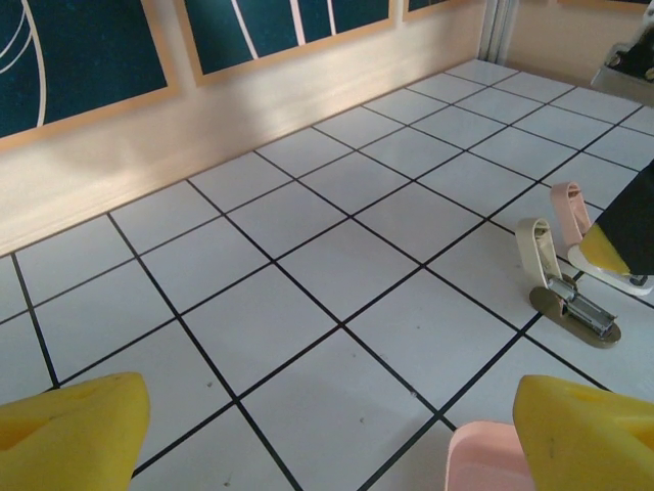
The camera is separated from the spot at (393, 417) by 0.272 meters.
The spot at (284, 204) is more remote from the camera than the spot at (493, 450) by 0.220 meters.
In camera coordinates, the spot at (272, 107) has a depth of 0.544 meters.
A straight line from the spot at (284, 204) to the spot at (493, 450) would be 0.313 meters long.
